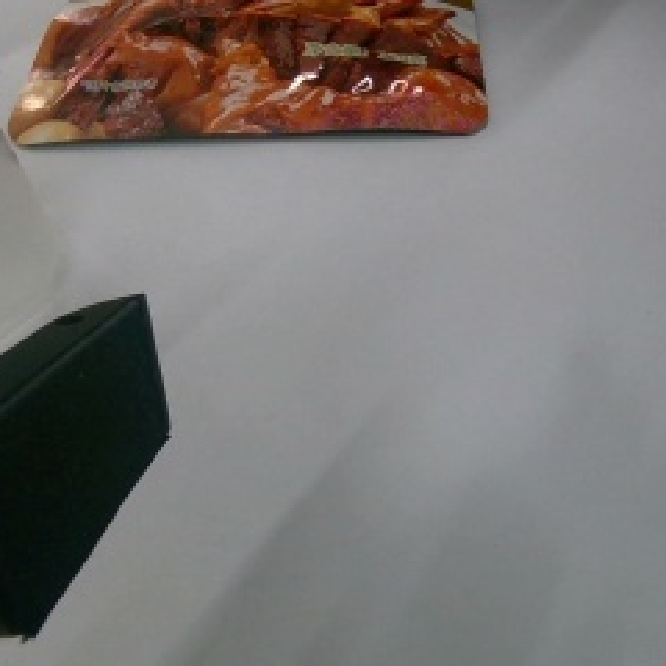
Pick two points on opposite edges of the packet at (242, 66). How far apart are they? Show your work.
Physical size ≈ 16.1 cm
Opposite edges: (33, 72), (479, 61)
Size in pixels = sqrt((479 - 33)^2 + (72 - 61)^2) = 446 px
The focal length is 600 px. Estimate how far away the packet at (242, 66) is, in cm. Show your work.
Distance from the camera = focal length * physical size / size in pixels = 600 * 16.1 / 446 = 21.7 cm
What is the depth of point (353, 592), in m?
0.12
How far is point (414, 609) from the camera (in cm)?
12.2
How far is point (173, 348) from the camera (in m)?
0.16
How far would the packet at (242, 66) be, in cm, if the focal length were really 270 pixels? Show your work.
Distance from the camera = focal length * physical size / size in pixels = 270 * 16.1 / 446 = 9.7 cm
